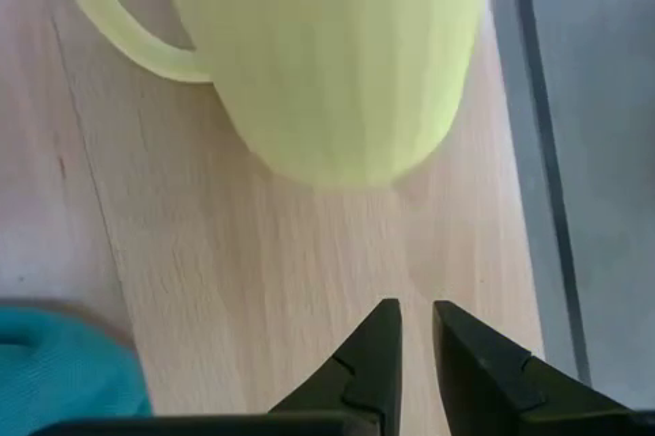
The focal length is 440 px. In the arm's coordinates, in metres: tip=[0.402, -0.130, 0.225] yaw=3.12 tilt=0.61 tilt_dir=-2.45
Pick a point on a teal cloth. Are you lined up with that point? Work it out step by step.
Teal cloth: pixel (44, 374)
Where the gripper would land, going straight down: (313, 290)
Gap right in the image ≈ -0.109 m
Gap up in the image ≈ -0.046 m
Image right, in the arm's axes = (cos(yaw), sin(yaw)) = (cos(3.12), sin(3.12)) = (-1.000, 0.022)
Image up, in the arm's axes = (-sin(yaw), cos(yaw)) = (-0.022, -1.000)
Move = gap right * image right + gap up * image up = -0.109 * (-1.000, 0.022) + (-0.046) * (-0.022, -1.000) = (0.110, 0.044) m
Target = tip + move = (0.402, -0.130) + (0.110, 0.044) = (0.512, -0.086) m
Length of the move = sqrt(0.110^2 + 0.044^2) = 0.118 m
Lined up (within 0.02 m)? 0.118 >= 0.02, so no
